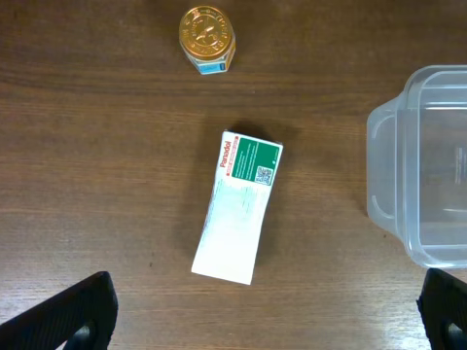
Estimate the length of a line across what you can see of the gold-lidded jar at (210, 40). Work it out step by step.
Actual span ≈ 4.1 cm
Edge pixels: (179, 40), (234, 40)
Span in pixels = 234 - 179 = 55 px
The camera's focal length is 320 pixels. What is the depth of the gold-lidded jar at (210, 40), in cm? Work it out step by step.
Distance = focal length · actual span / span in pixels = 320 · 4.1 / 55 = 23.9 cm
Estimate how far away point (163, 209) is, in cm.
28.6
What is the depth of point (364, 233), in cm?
30.2
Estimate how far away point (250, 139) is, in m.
0.26
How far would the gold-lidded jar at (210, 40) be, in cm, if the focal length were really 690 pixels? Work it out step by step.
Distance = focal length · actual span / span in pixels = 690 · 4.1 / 55 = 51.4 cm
